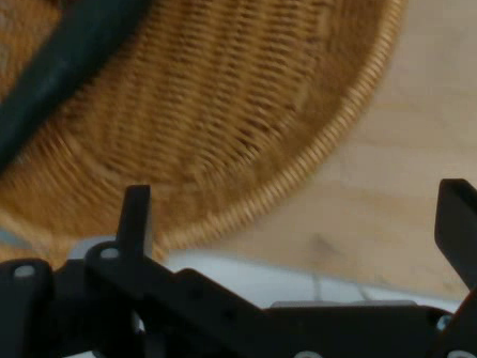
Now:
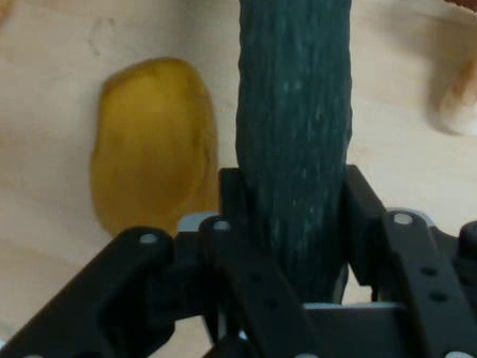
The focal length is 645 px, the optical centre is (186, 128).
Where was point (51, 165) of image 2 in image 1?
out of view
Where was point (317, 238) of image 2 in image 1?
out of view
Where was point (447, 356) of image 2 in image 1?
on the gripper
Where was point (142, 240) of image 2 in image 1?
on the gripper
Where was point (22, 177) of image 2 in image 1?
[451, 135]
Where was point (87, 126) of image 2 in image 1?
out of view
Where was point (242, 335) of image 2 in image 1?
on the gripper
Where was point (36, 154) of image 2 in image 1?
[459, 111]
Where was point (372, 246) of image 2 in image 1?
on the gripper
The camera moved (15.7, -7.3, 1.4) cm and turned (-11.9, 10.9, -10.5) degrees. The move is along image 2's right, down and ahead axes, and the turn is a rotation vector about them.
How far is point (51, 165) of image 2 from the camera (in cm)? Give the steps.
In image 1: out of view, so can't triangulate
Depth by eye ~ 33.0 cm
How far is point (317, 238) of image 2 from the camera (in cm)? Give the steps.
In image 1: out of view, so can't triangulate
Depth by eye ~ 16.8 cm
